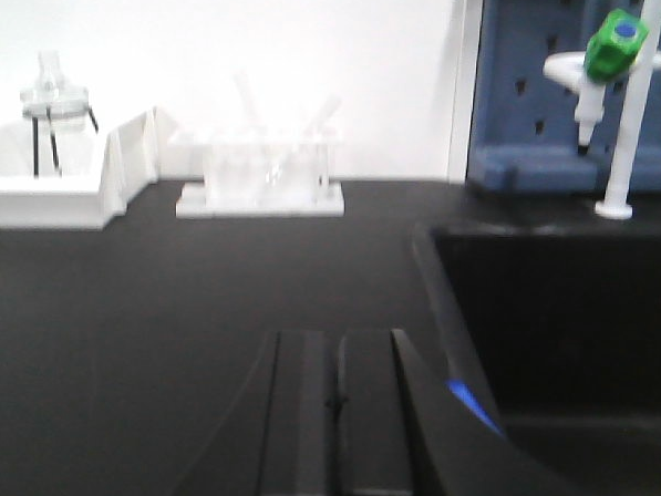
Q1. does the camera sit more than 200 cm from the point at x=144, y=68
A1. Nope

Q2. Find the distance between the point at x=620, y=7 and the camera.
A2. 72.0 cm

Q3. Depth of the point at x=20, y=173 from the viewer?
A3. 69.1 cm

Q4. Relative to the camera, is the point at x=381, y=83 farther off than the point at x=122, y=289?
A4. Yep

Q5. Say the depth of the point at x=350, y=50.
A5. 77.4 cm

